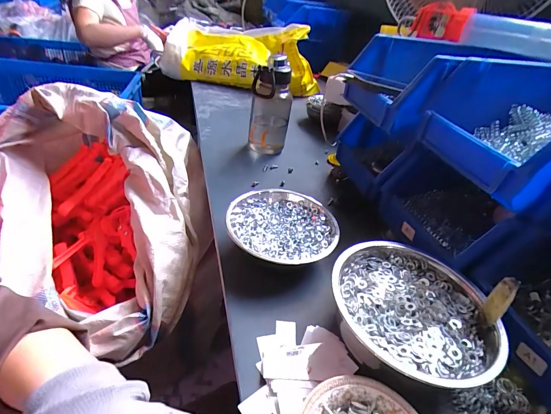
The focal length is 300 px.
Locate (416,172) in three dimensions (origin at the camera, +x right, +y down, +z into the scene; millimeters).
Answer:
(242, -58, 522)

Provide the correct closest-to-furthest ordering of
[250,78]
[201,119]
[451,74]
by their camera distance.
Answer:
1. [451,74]
2. [201,119]
3. [250,78]

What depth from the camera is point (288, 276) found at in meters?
0.431

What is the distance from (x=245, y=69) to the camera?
1.103 metres

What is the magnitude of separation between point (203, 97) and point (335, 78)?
1.483 ft

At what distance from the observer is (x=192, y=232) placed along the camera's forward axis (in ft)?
1.980

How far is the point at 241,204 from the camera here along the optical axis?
495 mm

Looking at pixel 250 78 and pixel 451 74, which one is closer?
pixel 451 74

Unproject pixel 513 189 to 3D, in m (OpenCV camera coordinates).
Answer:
(0.271, -0.020, 0.347)

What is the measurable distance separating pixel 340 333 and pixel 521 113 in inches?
18.10

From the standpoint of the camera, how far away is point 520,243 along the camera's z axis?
37.5 centimetres

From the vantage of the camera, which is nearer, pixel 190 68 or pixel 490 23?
pixel 490 23

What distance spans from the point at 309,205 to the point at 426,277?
207 mm

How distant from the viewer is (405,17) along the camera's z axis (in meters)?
0.888

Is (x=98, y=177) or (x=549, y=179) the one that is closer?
(x=549, y=179)

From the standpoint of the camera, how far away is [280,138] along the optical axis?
2.483 ft

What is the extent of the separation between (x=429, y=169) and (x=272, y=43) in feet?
3.036

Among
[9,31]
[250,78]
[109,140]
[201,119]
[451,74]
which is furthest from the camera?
[9,31]

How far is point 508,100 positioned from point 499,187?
23.2cm

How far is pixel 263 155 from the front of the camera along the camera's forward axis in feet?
2.456

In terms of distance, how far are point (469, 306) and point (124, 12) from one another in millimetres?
1682

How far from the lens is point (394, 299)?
1.198 feet

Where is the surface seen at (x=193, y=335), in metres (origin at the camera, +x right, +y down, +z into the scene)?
(-0.190, 0.295, 0.700)
